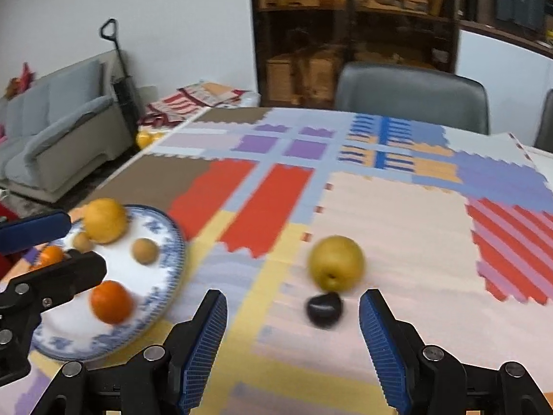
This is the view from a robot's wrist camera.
Q1. Sliding the large yellow fruit @ column 105, row 221 toward the dark round fruit @ column 324, row 309? Push it right or left, as the camera sees it?
A1. right

Q2. If you're looking at the large yellow fruit @ column 105, row 221 in the image and want to look at the dark round fruit @ column 324, row 309 next, which way do you shift your gaze, right or left?
A2. right

